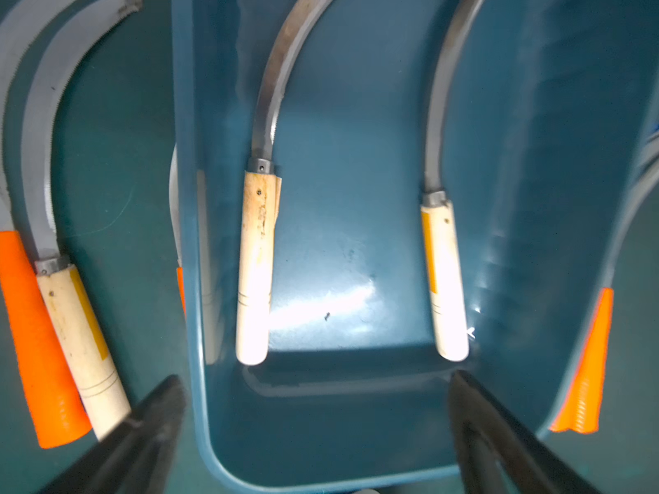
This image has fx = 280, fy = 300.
- Gripper needs to face the orange-handled sickle at x=60, y=420. What's the shift across and up/down?
- 6.8 inches left and 4.1 inches down
- How far apart sideways are the gripper tips and the wooden handle at x=82, y=342, and in what direction?
- 5.9 inches left
- Is the orange-handled sickle at x=60, y=420 beyond where the jaws end up after a 4 inches advance along their pointing direction?
- nope
- After going 5 inches forward, am I still short of the wooden handle at x=82, y=342?
- nope
